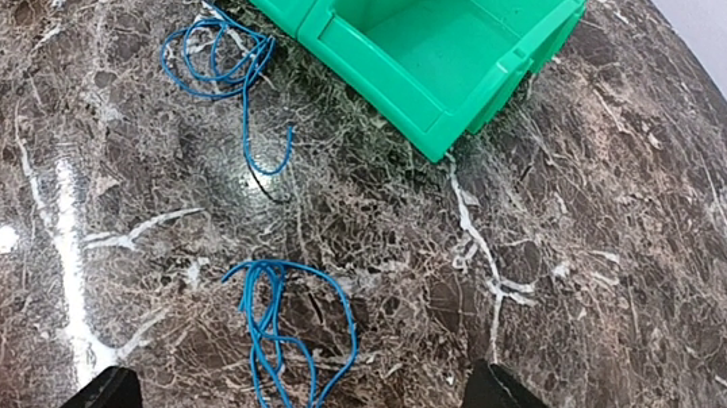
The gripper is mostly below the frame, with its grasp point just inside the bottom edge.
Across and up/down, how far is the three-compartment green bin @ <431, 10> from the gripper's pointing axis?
10.3 centimetres to the right, 4.6 centimetres up

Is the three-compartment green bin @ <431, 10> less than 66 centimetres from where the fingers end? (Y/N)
Y

